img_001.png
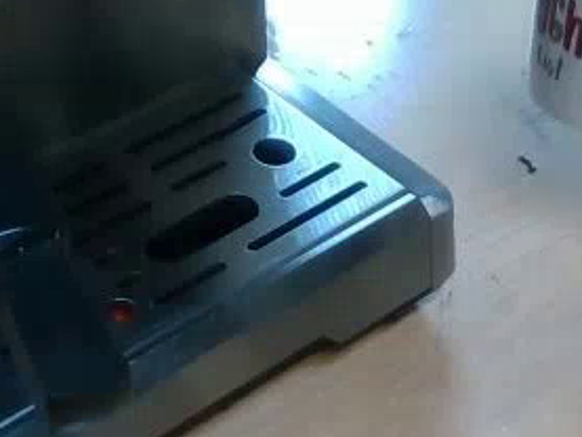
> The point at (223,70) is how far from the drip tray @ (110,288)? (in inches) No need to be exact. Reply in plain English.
My estimate is 6 in.
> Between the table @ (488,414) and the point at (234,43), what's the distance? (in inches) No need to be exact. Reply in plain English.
roughly 8 in
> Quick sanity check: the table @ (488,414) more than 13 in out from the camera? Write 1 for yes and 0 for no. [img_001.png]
1
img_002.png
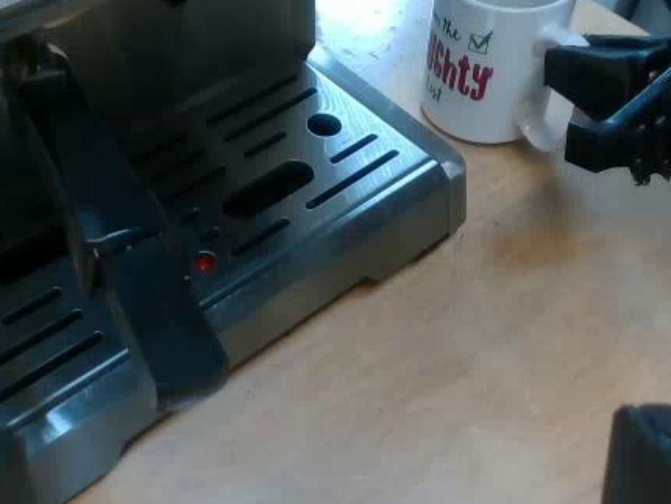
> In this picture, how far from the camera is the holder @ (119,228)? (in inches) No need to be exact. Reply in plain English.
The depth is 10 in.
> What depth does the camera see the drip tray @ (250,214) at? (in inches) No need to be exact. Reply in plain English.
It's roughly 18 in from the lens.
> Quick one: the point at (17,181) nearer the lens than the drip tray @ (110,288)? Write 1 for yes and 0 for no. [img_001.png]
1
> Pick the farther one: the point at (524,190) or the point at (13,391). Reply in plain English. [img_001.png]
The point at (524,190), by depth.
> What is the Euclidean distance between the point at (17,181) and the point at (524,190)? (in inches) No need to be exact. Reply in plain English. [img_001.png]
Somewhere around 15 in.
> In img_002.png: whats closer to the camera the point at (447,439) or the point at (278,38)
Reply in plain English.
Pretty sure it's the point at (447,439).
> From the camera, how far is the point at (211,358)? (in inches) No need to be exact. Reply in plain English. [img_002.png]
About 9 in.
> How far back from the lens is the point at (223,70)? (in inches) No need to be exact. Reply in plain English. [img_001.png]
Somewhere near 23 in.
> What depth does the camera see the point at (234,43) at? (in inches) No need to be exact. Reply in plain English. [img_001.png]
About 23 in.
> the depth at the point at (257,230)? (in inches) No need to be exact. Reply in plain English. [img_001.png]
The point at (257,230) sits about 20 in away.
